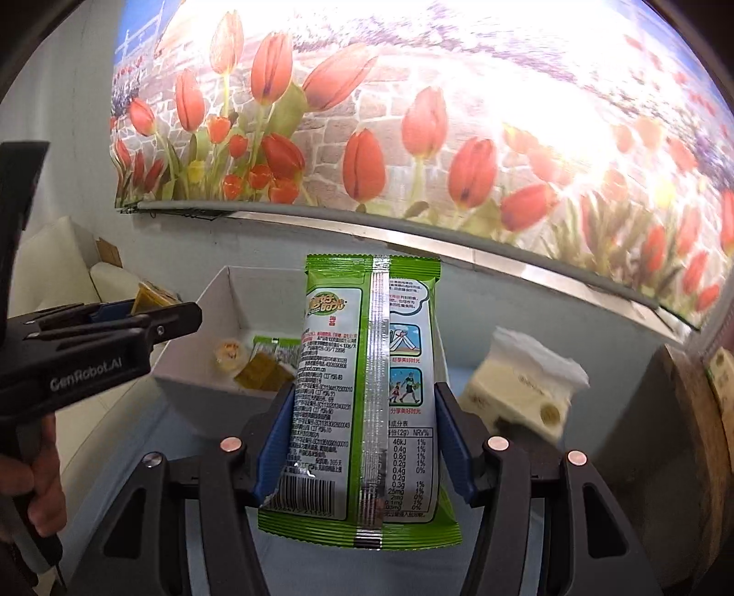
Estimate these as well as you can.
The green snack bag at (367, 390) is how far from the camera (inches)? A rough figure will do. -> Maybe 4 inches.
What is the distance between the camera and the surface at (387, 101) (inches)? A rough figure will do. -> It's roughly 11 inches from the lens.
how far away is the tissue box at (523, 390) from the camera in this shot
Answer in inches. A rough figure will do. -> About 11 inches.
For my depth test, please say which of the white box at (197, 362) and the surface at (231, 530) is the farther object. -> The farther one is the white box at (197, 362).
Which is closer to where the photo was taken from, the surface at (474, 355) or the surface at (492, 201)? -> Should be the surface at (492, 201).
